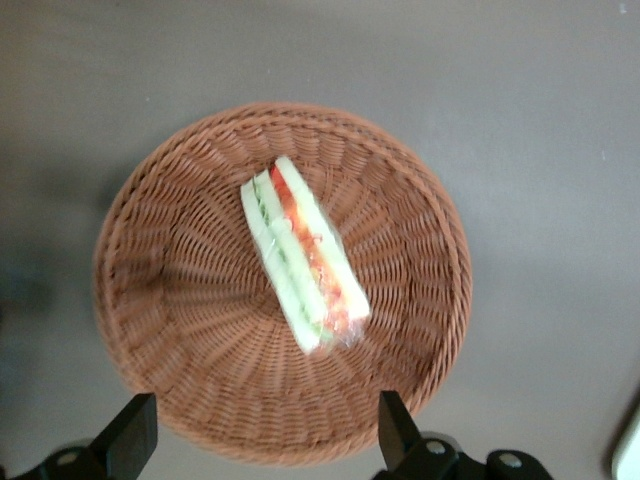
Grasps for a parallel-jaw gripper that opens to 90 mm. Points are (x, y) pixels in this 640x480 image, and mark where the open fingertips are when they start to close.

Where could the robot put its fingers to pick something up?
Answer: [[253, 308], [371, 236]]

